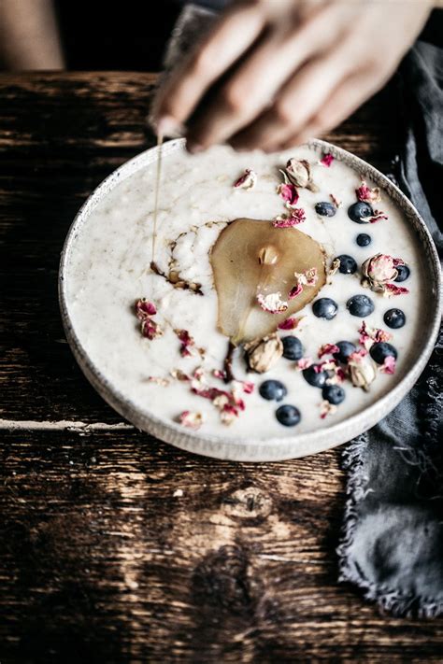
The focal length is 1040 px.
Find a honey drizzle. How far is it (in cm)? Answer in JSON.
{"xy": [156, 195], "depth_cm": 60.6}
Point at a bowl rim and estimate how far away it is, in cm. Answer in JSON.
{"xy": [249, 444], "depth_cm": 51.7}
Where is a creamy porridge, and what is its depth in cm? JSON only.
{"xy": [250, 292], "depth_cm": 56.7}
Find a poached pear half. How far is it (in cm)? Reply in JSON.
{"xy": [262, 275], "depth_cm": 57.1}
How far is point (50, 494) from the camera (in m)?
0.561
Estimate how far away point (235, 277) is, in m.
0.574
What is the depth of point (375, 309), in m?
0.570
